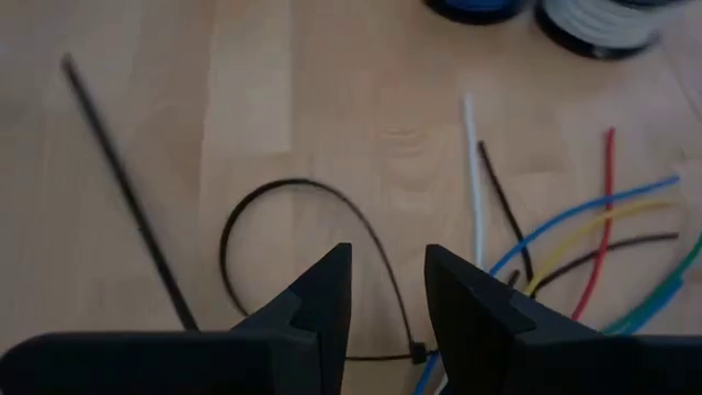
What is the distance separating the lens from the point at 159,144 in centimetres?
16.8

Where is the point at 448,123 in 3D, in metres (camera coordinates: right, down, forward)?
(0.045, -0.036, 0.169)

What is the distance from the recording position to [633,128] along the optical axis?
0.17 m

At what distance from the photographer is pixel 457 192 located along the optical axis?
0.15 meters

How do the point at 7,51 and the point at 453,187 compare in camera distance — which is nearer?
the point at 453,187

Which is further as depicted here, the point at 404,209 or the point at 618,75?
the point at 618,75

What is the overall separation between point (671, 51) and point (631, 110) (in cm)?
4.8

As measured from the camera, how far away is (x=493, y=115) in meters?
0.17

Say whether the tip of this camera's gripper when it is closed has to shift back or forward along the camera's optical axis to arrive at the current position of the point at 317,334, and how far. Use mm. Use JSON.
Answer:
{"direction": "back", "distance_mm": 51}

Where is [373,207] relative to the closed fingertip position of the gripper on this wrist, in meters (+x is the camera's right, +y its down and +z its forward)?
(-0.002, -0.014, 0.044)

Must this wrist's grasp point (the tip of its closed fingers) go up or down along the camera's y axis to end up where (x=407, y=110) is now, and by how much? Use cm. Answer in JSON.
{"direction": "up", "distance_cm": 6.1}

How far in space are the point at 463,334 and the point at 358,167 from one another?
9.9cm

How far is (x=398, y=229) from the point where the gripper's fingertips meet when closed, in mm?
41

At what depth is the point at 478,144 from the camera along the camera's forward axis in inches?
6.45

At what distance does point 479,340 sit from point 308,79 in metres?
0.15

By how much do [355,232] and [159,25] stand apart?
16.4 centimetres

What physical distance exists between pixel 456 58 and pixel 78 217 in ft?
0.64

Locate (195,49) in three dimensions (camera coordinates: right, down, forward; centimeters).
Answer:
(-8.6, -8.0, 19.0)

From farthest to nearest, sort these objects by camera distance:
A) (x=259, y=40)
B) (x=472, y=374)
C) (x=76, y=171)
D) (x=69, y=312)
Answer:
(x=259, y=40) → (x=76, y=171) → (x=69, y=312) → (x=472, y=374)

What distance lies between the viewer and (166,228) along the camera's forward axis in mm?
152

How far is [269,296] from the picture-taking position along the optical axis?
14.0 centimetres

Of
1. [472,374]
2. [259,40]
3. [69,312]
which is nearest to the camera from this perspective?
[472,374]

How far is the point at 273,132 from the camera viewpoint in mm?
169

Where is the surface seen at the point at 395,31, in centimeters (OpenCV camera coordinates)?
(2.2, -9.1, 19.1)

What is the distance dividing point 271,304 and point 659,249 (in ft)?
0.53

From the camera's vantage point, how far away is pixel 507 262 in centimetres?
14.3

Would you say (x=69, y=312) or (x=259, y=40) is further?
(x=259, y=40)
